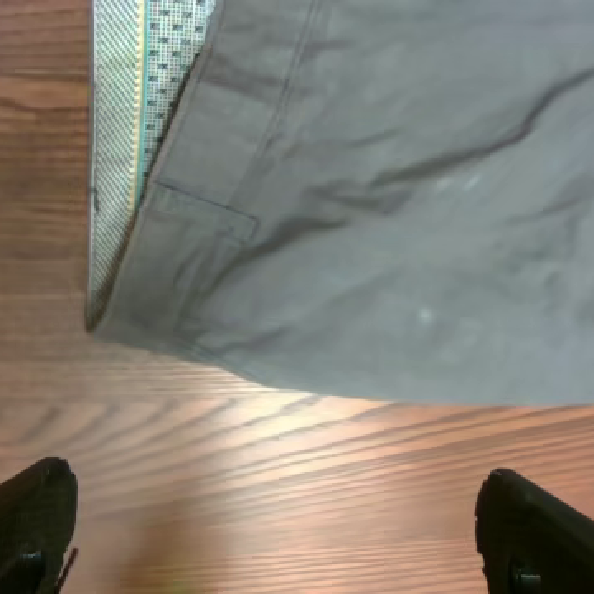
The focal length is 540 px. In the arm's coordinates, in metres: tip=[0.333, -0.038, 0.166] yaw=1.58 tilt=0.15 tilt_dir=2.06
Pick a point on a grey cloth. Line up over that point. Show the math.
Grey cloth: pixel (474, 208)
Spot straight below the gripper: (231, 229)
Error right in the picture ≈ 0.121 m
Error up in the picture ≈ 0.009 m
Picture right, in the arm's axes = (cos(yaw), sin(yaw)) = (cos(1.58), sin(1.58)) = (-0.009, 1.000)
Picture up, in the arm's axes = (-sin(yaw), cos(yaw)) = (-1.000, -0.009)
Move = error right · picture right + error up · picture up = 0.121 · (-0.009, 1.000) + 0.009 · (-1.000, -0.009) = (-0.010, 0.121) m
New position = tip + move = (0.333, -0.038) + (-0.010, 0.121) = (0.323, 0.083) m
Distance to move = √((-0.010)² + 0.121²) = 0.121 m
Lined up already (within 0.02 m)? 0.121 ≥ 0.02, so no
